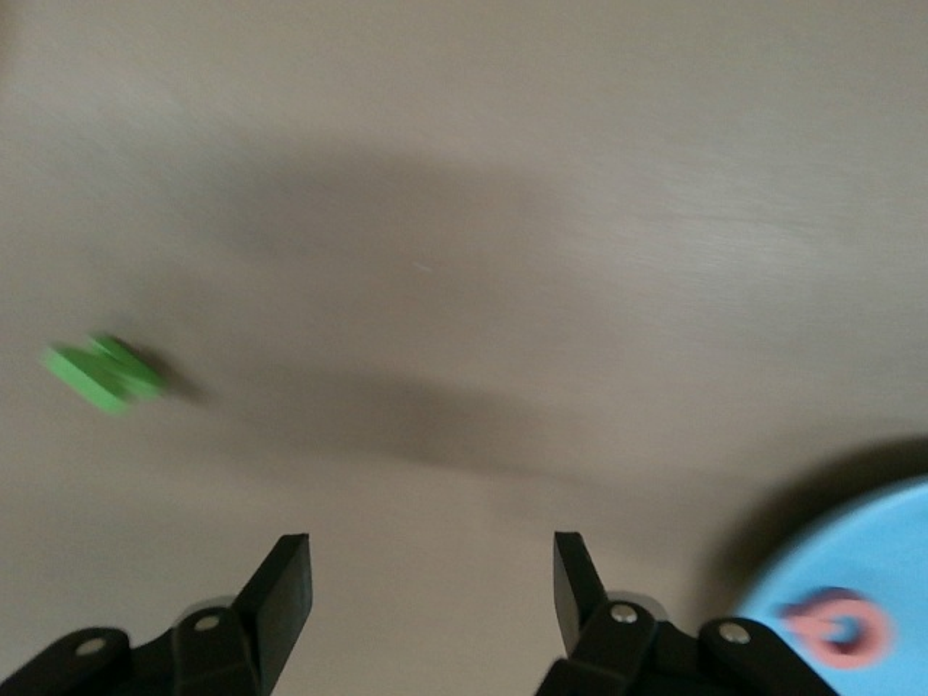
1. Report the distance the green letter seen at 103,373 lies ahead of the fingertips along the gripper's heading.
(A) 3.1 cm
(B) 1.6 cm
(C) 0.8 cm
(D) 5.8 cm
(D)
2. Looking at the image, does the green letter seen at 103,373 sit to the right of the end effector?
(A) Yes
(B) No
(B)
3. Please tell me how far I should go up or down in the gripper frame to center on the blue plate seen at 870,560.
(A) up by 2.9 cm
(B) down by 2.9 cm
(B)
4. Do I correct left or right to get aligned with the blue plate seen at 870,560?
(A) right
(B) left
(A)
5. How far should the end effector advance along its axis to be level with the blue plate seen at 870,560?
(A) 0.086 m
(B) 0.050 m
(B)
